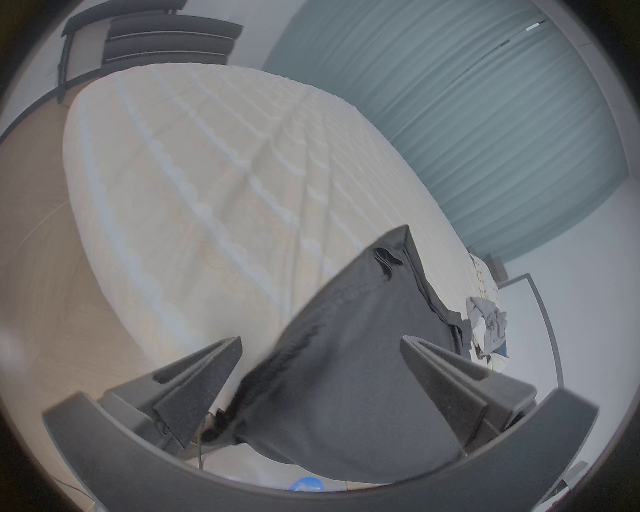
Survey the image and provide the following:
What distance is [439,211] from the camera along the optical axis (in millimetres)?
975

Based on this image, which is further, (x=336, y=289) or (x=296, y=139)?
(x=296, y=139)

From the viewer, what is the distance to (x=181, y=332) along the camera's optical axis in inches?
3.89

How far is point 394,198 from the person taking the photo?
1.500 feet

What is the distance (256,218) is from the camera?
17.2cm

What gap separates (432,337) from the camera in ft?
0.911

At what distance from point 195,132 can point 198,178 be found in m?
0.084

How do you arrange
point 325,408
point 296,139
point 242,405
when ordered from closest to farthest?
point 242,405 < point 325,408 < point 296,139

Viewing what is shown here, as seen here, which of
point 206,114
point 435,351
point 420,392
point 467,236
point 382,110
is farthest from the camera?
point 467,236

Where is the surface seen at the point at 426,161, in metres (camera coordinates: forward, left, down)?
(1.226, -0.923, -0.812)

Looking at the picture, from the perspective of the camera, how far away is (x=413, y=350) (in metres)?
0.074

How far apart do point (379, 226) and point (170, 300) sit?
12.88 inches

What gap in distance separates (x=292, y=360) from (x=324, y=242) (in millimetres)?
135

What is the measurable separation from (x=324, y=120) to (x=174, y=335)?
574mm

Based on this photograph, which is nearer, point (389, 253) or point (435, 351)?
point (435, 351)

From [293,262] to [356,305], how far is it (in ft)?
0.300

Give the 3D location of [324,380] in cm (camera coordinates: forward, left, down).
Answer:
(13.9, -0.4, 11.6)

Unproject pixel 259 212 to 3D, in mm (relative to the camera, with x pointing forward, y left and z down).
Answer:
(177, 64, -46)

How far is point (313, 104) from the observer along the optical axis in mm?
455

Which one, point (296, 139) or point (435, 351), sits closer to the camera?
point (435, 351)

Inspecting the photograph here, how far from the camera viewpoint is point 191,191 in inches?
5.43

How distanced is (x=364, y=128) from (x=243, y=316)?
945mm

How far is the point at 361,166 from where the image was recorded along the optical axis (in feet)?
1.352
